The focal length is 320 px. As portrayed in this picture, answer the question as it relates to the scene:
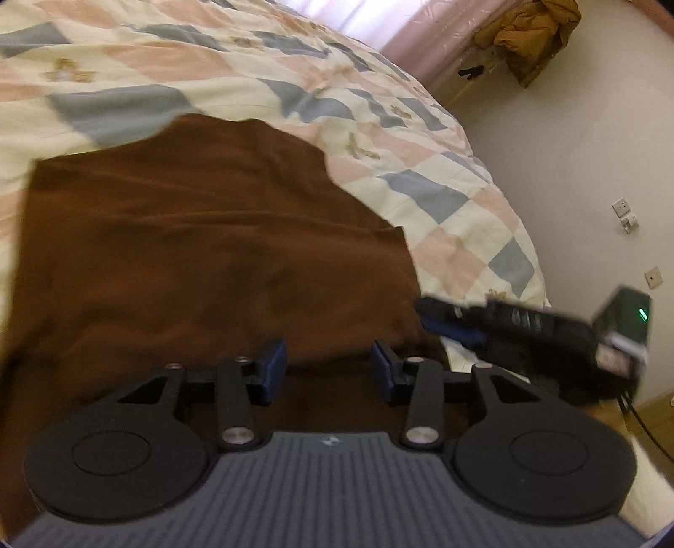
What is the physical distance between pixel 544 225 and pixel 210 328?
1882mm

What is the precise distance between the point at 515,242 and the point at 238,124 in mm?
594

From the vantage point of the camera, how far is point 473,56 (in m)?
1.34

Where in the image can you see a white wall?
(590,147)

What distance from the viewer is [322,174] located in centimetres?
34.9

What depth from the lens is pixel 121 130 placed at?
0.22 meters

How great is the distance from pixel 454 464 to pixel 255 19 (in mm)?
783

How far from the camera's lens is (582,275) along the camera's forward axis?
51.72 inches

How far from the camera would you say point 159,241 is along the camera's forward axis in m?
0.20

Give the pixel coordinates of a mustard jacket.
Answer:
[530, 30]

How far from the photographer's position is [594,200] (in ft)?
4.08

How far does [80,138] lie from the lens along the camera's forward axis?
0.20 meters

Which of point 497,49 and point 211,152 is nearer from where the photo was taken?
point 211,152

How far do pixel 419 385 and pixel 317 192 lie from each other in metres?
0.28

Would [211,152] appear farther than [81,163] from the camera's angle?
Yes

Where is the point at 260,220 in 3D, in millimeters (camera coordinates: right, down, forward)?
(-62, -43, 259)

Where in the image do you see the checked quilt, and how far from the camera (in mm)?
(442, 197), 529 mm

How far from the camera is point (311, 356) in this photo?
0.23 meters

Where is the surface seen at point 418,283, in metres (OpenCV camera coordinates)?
(0.102, 0.015, 0.364)

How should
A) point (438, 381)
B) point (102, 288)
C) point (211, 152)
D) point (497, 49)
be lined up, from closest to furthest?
point (438, 381) < point (102, 288) < point (211, 152) < point (497, 49)

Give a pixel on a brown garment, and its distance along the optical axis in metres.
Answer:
(202,244), 0.216 metres
